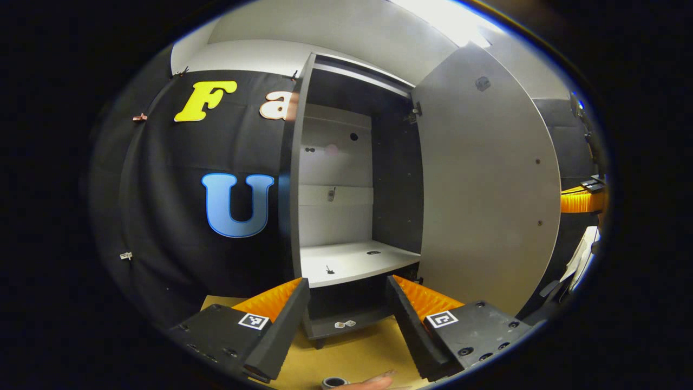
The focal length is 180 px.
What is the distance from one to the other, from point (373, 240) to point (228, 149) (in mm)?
771

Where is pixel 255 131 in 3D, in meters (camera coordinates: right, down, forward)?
(-0.418, -0.349, 0.675)

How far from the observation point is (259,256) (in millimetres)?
665

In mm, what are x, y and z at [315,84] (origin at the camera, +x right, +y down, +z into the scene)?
(-92, -396, 422)

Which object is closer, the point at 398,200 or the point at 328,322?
the point at 328,322

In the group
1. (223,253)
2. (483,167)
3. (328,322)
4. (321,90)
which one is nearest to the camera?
(483,167)

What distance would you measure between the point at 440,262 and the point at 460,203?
183 mm

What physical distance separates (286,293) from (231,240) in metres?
0.67

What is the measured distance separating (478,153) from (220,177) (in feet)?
2.88

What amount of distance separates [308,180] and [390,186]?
291 mm

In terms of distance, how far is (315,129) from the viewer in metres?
0.60

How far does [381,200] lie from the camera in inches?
25.73

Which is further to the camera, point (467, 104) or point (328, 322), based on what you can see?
point (328, 322)

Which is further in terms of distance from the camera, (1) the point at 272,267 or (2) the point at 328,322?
(1) the point at 272,267

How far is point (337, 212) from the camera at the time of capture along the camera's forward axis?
63.8cm

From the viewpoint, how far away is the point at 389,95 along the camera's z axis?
0.46 meters

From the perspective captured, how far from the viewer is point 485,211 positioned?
0.28 m

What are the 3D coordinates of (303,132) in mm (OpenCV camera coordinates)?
(-154, -272, 586)

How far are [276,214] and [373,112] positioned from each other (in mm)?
653

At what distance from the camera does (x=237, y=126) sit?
2.065 ft

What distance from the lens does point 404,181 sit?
53.6 cm

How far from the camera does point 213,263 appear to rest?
21.77 inches

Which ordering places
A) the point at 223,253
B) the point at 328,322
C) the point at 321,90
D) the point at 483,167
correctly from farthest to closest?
the point at 223,253
the point at 321,90
the point at 328,322
the point at 483,167
